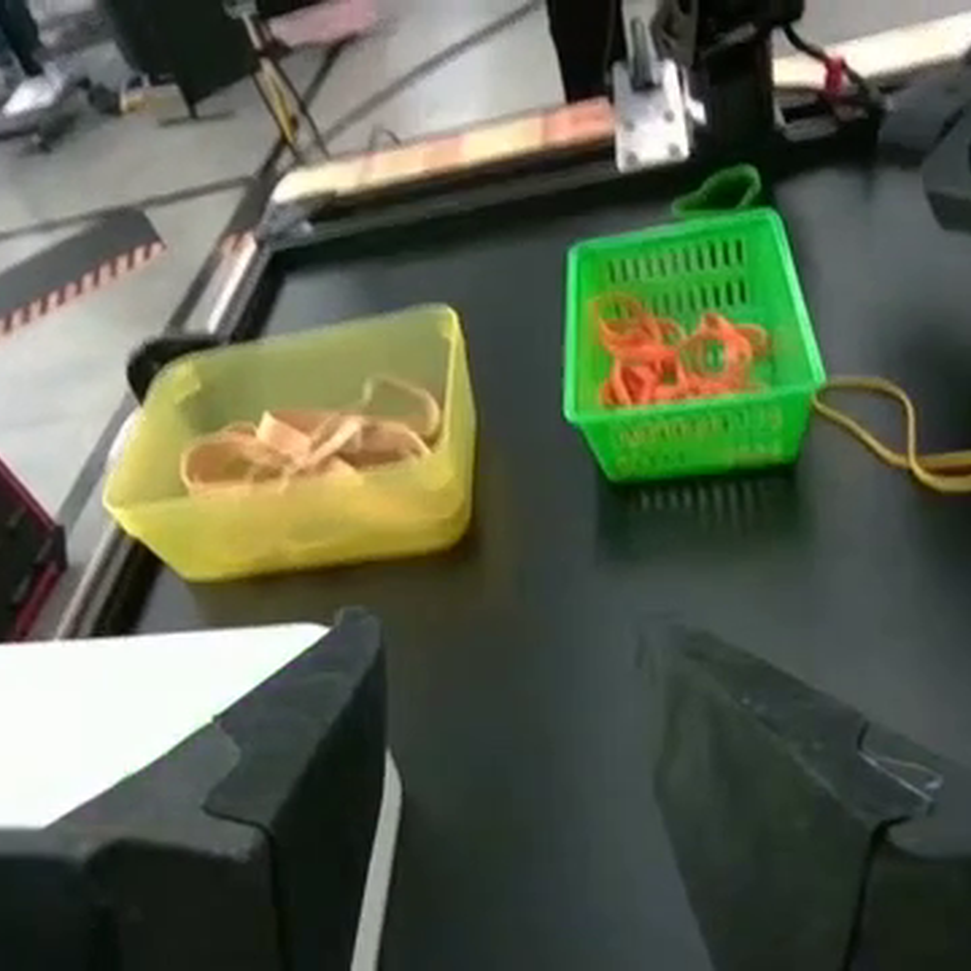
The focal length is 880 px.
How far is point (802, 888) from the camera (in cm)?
6.7
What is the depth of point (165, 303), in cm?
266.0
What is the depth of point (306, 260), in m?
0.706
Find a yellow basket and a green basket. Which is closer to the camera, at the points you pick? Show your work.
Yellow basket: pixel (381, 513), depth ≈ 43.0 cm
Green basket: pixel (710, 265), depth ≈ 49.2 cm
Compare the depths: 43.0 < 49.2
Answer: yellow basket
